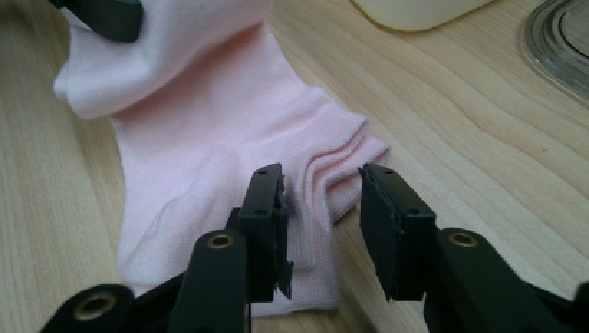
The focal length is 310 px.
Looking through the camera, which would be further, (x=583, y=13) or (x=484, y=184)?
(x=583, y=13)

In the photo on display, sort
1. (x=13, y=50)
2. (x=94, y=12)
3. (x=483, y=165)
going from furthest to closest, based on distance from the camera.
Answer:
1. (x=13, y=50)
2. (x=483, y=165)
3. (x=94, y=12)

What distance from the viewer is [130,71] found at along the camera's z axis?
11.3 centimetres

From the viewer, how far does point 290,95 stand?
0.400ft

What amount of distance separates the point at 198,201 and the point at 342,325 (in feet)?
0.19

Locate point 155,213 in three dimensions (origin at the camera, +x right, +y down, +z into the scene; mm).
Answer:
(-45, 15, 100)

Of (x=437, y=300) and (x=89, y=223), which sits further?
(x=89, y=223)

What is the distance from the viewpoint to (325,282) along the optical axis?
0.324 ft

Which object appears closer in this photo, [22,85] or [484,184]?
[484,184]

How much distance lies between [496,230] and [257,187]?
0.280 ft

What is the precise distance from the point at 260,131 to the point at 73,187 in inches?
3.28

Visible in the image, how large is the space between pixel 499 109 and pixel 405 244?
96mm

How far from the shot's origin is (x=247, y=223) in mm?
68

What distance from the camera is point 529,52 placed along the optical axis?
0.466 ft

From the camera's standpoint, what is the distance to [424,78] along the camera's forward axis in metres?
0.14

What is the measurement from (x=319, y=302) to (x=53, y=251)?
0.10 m

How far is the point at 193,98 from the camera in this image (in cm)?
12.0

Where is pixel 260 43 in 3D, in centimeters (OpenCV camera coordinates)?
(-1.4, -5.1, 12.8)

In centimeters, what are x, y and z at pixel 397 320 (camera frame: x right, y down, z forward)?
(3.2, 4.8, 9.7)

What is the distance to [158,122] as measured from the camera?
0.386ft

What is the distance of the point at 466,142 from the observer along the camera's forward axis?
0.12m

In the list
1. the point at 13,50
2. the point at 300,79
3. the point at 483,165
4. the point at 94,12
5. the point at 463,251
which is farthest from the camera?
the point at 13,50

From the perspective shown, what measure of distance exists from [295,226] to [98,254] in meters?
0.08
